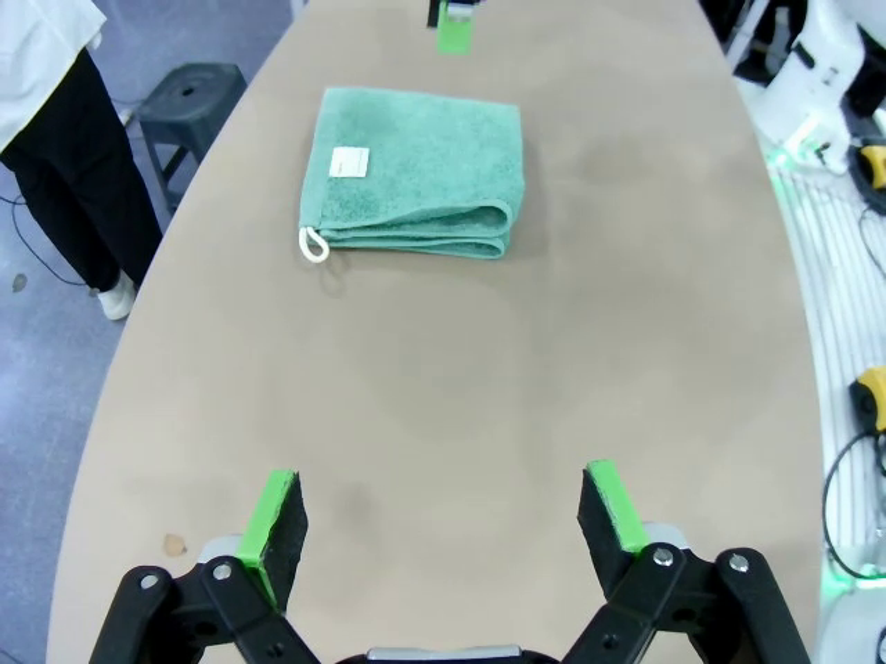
the towel @ [416, 173] width (real)	18 cm
viewer distance to the towel @ [416, 173]	41 cm
